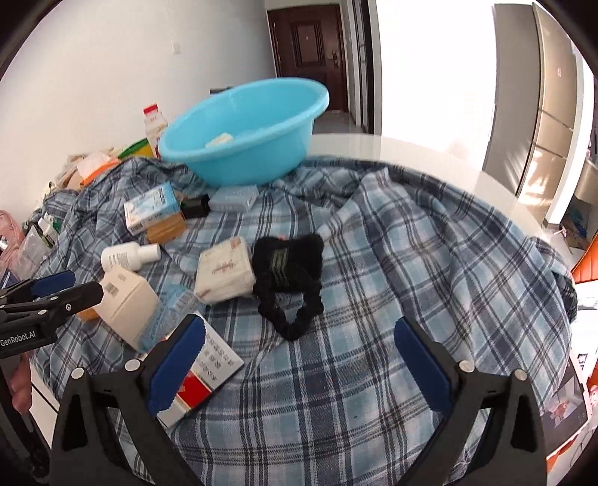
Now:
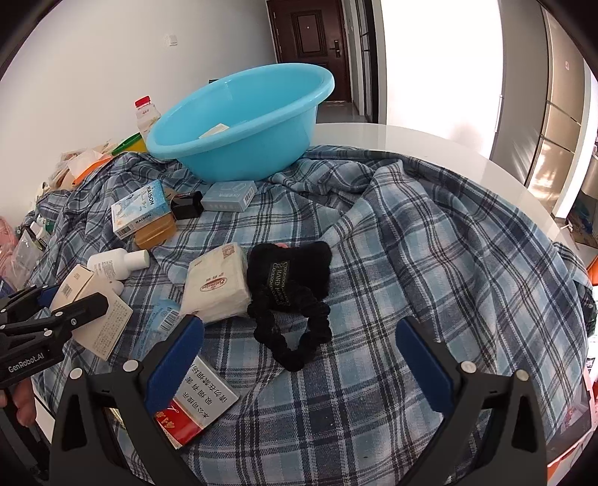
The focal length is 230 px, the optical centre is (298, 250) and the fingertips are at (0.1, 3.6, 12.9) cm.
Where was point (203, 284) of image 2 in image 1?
[214, 269]
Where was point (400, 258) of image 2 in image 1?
[383, 250]
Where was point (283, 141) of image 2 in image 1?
[282, 151]
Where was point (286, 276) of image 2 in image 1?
[286, 261]
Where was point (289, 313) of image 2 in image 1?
[287, 292]
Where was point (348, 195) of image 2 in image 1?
[339, 198]
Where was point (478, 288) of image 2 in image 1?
[453, 274]
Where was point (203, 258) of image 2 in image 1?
[213, 249]
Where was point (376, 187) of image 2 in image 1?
[363, 190]
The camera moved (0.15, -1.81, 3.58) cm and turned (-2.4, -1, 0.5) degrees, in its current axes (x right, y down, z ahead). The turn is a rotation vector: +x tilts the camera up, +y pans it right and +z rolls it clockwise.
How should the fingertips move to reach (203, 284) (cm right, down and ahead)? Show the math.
Match in image 1: (214, 269)
Lens distortion: too large to triangulate
Depth by eye ≈ 17.3 cm
Right of the camera ≈ -7.7 cm
Down from the camera ≈ 2.7 cm
Offset = (right, down, depth) - fingertips = (-7.7, 2.7, 17.3) - (0.1, 3.6, 12.9) = (-7.8, -0.9, 4.4) cm
Between the fingers? no
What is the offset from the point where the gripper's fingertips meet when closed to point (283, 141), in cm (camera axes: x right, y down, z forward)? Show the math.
Match in image 1: (282, 151)
Lens distortion: small
Without the rotation = (282, 151) rotated by (2.4, 1, -0.5) degrees = (285, 140)
Disparity in x = 285 - 283 = 2 px, too small to triangulate
Depth by eye ≈ 27.2 cm
Right of the camera ≈ -1.9 cm
Down from the camera ≈ -14.1 cm
Offset = (right, down, depth) - fingertips = (-1.9, -14.1, 27.2) - (0.1, 3.6, 12.9) = (-2.0, -17.7, 14.3) cm
Between the fingers? no
